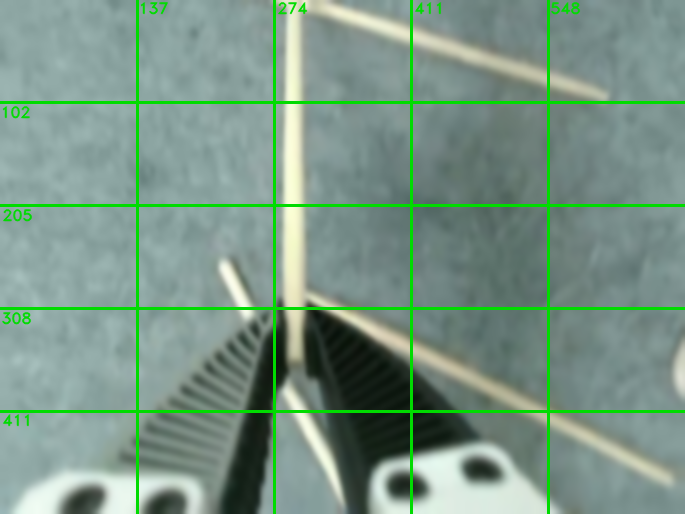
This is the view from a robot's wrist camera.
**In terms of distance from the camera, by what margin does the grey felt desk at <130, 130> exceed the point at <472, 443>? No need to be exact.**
Approximately 14cm

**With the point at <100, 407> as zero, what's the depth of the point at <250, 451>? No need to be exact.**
Approximately -13cm

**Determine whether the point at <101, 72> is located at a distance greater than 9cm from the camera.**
Yes

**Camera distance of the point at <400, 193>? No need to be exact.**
Approximately 22cm

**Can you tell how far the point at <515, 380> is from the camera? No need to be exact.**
Approximately 22cm

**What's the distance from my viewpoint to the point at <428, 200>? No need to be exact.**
Approximately 22cm

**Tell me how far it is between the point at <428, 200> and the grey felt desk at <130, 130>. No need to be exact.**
Approximately 14cm

